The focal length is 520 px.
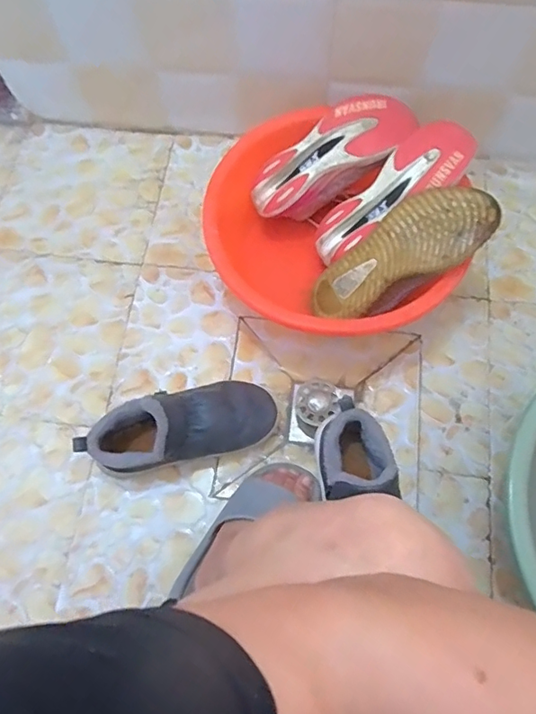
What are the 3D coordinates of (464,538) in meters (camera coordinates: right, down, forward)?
(0.269, 0.248, 0.713)

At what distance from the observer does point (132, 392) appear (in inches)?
31.52

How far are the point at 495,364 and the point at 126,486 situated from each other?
23.10 inches

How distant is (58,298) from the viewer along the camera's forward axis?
86.7 centimetres

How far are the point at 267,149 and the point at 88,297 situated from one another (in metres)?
0.377

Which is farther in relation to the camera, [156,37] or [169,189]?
[169,189]

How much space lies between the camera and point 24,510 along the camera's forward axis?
2.499 feet

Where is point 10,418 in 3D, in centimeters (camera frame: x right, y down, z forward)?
(-39.4, 9.4, 79.8)

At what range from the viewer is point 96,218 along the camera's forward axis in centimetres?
92.5

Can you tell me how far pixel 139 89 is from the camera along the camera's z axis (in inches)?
36.03

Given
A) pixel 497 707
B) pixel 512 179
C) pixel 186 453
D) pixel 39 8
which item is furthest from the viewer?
pixel 512 179

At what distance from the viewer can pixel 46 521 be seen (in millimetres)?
761

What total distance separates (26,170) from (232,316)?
49.3 centimetres

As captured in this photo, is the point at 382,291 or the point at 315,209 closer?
the point at 382,291

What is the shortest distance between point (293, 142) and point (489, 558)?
0.677m

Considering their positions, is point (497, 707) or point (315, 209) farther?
point (315, 209)

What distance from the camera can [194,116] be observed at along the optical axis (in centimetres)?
94.9

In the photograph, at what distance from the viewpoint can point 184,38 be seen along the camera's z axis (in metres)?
0.817

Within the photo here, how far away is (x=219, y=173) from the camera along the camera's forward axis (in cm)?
79.4

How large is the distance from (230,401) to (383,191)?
380 mm

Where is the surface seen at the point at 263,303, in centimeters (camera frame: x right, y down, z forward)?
(-0.6, -7.5, 73.3)

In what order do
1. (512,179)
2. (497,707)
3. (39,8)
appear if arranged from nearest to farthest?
(497,707) → (39,8) → (512,179)

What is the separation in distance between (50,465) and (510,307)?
0.751 meters
